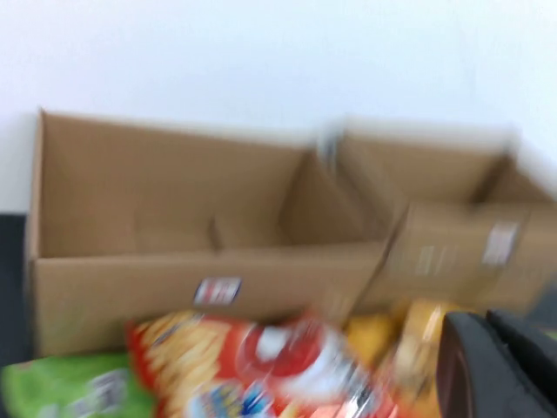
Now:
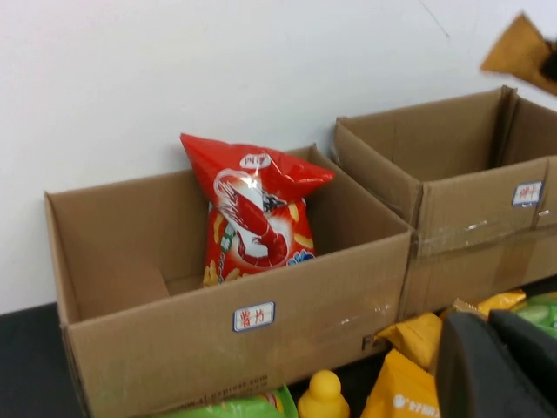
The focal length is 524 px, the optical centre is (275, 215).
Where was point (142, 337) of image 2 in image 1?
[108, 289]
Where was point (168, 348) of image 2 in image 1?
[130, 304]
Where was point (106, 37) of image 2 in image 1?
out of view
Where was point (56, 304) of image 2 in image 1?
[24, 218]
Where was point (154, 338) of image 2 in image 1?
[119, 292]
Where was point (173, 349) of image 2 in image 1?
[135, 305]
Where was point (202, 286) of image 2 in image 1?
[173, 236]
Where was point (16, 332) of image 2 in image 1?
out of view
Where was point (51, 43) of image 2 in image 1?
out of view
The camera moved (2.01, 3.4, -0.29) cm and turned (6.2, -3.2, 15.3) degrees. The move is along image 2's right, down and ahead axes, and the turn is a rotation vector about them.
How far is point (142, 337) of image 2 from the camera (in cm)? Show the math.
Match in image 1: (108, 289)
Lens distortion: small
With the camera's turn undone = (108, 289) rotated by (-6.2, 3.2, -15.3) degrees = (169, 384)
Parallax in y = 384 - 337 = 47 px
Pixels from centre = 384 - 215 = 169 px
Depth = (focal length * move down - pixels from centre * move ahead) / parallax = (524 * 3.4 - 169 * (-0.29)) / 47 = (1781.6 - (-49.01)) / 47 = 1830.61 / 47 = 38.9 cm
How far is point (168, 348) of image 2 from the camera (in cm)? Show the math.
Match in image 1: (130, 304)
Lens distortion: small
With the camera's turn undone = (130, 304) rotated by (-6.2, 3.2, -15.3) degrees = (194, 394)
Parallax in y = 394 - 348 = 46 px
Pixels from centre = 394 - 215 = 179 px
Depth = (focal length * move down - pixels from centre * move ahead) / parallax = (524 * 3.4 - 179 * (-0.29)) / 46 = (1781.6 - (-51.91)) / 46 = 1833.51 / 46 = 39.9 cm
